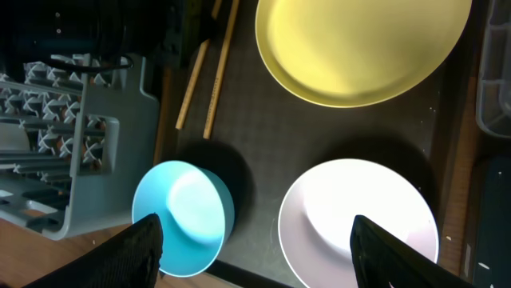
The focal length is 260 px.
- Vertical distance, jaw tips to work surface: 18.0 cm
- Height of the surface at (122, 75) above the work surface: 5.7 cm
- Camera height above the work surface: 26.9 cm
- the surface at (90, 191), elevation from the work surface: 7.8 cm
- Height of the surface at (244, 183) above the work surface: 0.0 cm
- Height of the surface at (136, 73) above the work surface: 4.0 cm
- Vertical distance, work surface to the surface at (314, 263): 2.2 cm
